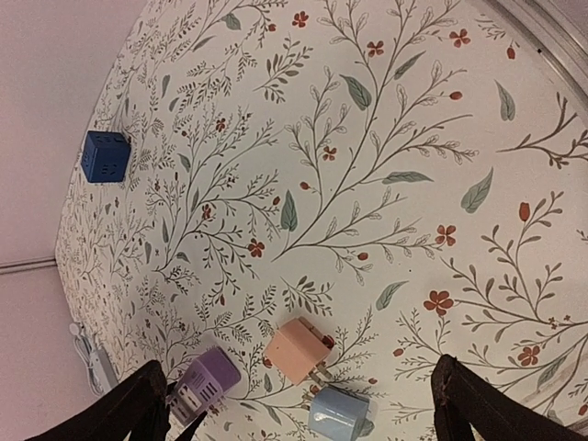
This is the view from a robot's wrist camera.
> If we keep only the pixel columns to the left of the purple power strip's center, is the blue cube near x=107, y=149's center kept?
yes
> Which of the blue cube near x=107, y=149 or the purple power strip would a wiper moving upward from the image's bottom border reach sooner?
the purple power strip
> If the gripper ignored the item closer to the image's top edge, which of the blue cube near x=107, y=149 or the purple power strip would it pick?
the purple power strip
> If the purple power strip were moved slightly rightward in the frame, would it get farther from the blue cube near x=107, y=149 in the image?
yes
